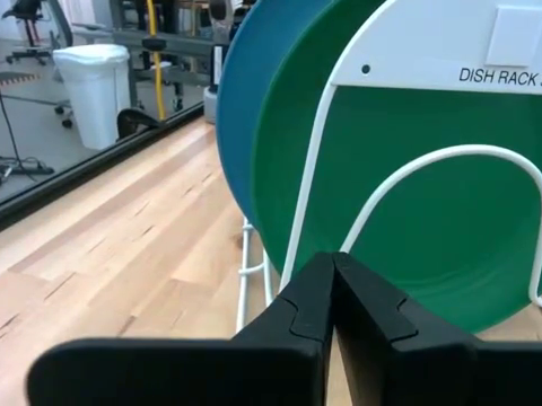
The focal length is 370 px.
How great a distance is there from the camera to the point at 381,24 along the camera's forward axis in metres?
0.171

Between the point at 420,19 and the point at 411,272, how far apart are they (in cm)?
17.9

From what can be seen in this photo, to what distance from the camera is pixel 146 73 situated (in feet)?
9.911

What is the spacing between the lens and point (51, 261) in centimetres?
37.5

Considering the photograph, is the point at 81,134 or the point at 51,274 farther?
the point at 81,134

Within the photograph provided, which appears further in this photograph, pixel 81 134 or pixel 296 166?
pixel 81 134

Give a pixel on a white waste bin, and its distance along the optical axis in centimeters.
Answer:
(94,91), 250.1 centimeters

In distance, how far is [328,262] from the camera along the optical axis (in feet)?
0.316

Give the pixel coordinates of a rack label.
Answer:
(512, 77)

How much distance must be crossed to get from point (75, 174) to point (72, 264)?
0.537ft

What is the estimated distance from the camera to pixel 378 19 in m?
0.170

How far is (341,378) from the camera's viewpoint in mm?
259

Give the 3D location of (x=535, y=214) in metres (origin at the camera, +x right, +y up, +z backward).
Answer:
(0.196, -0.009, -0.253)

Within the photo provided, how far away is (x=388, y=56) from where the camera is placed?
0.578 ft

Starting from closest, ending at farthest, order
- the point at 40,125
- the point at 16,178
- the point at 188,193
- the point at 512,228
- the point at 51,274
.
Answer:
1. the point at 512,228
2. the point at 51,274
3. the point at 188,193
4. the point at 16,178
5. the point at 40,125

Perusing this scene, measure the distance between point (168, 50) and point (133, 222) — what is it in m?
2.547

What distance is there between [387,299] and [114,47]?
3019mm

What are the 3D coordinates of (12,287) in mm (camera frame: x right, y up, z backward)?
(-229, -75, -342)

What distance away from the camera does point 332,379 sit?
0.258 meters
